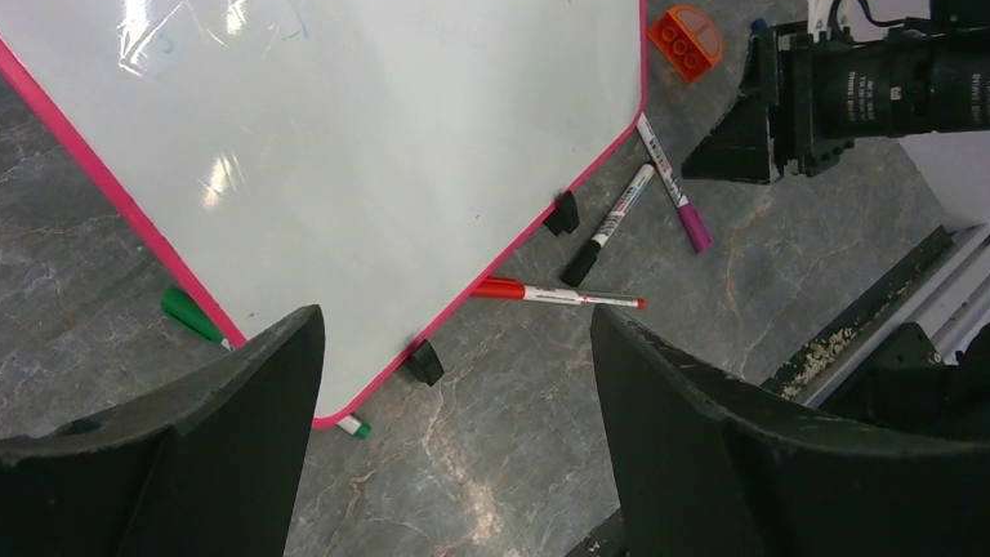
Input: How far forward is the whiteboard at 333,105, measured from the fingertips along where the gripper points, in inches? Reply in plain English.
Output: The axial distance from the jaws to the whiteboard at 333,105 is 4.8 in.
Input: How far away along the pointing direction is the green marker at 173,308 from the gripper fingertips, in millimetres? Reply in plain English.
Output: The forward offset of the green marker at 173,308 from the gripper's fingertips along the gripper's pointing direction is 94 mm.
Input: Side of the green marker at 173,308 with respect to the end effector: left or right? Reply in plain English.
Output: To reach the green marker at 173,308, the hand has to go left.
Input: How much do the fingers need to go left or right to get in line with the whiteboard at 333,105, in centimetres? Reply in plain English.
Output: The lateral shift required before the jaws line up with the whiteboard at 333,105 is 5.5 cm left.
